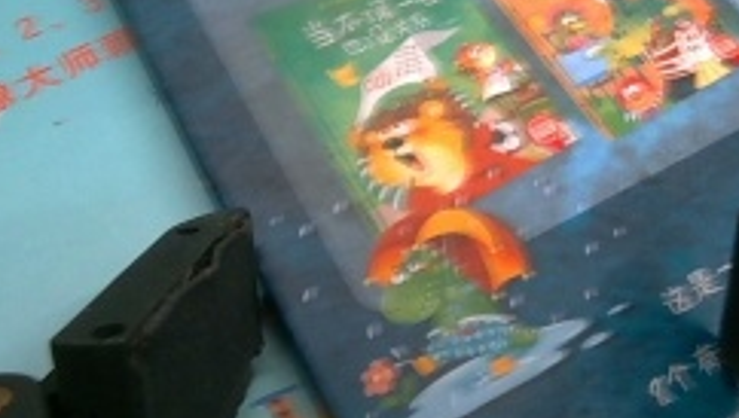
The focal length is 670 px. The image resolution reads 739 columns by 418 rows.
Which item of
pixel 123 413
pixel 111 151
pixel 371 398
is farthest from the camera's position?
pixel 111 151

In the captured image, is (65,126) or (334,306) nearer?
(334,306)

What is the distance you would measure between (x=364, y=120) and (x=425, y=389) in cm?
4.3

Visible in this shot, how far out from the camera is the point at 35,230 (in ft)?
0.37

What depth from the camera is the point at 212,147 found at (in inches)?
4.60

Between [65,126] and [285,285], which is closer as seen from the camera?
[285,285]

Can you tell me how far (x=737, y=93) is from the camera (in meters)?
0.12

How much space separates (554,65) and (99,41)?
3.33 inches

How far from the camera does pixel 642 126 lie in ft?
0.35

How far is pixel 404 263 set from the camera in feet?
0.31

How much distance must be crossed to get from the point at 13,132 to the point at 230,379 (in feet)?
0.22

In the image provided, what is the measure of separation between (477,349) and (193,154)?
61 millimetres

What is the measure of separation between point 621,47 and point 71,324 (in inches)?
4.18

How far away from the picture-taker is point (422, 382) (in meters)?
0.09

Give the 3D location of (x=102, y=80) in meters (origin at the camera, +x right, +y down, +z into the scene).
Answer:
(-0.048, -0.023, 0.126)

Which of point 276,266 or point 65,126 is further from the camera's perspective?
point 65,126

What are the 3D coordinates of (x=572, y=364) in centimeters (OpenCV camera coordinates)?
(2.8, 2.1, 8.8)

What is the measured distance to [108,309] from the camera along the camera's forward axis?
0.227 feet

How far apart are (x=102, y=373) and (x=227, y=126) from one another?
0.06 metres

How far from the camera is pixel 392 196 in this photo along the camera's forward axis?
99 mm

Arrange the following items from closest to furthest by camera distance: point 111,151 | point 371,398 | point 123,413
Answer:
1. point 123,413
2. point 371,398
3. point 111,151

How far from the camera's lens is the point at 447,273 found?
94mm

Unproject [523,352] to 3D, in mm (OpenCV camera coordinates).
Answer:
(21, 20, 89)
